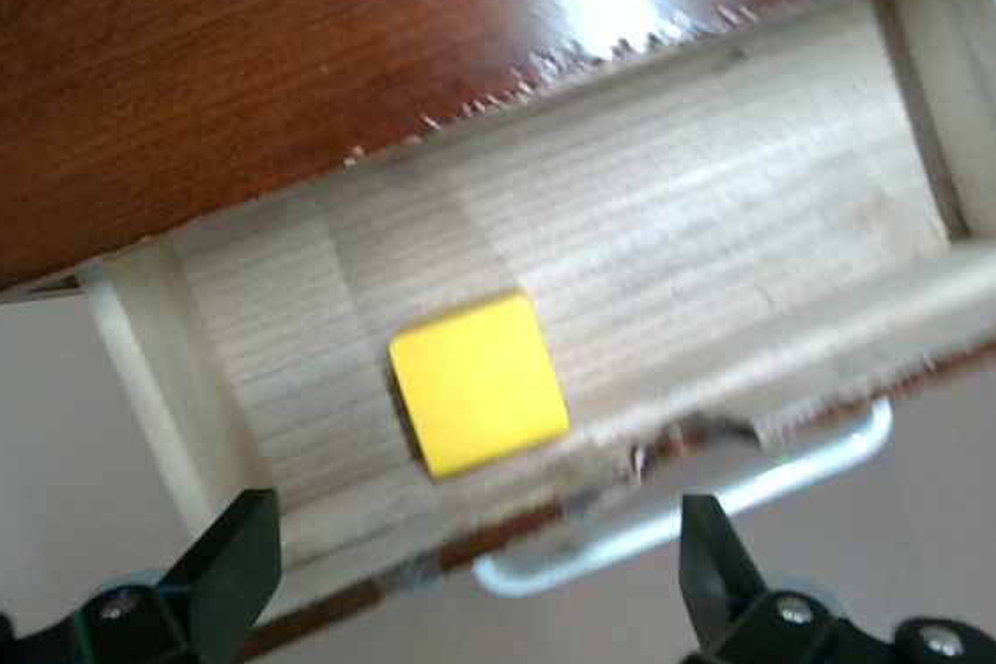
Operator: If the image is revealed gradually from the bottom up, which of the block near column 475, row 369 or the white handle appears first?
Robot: the white handle
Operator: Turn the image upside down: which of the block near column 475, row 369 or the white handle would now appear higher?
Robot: the white handle
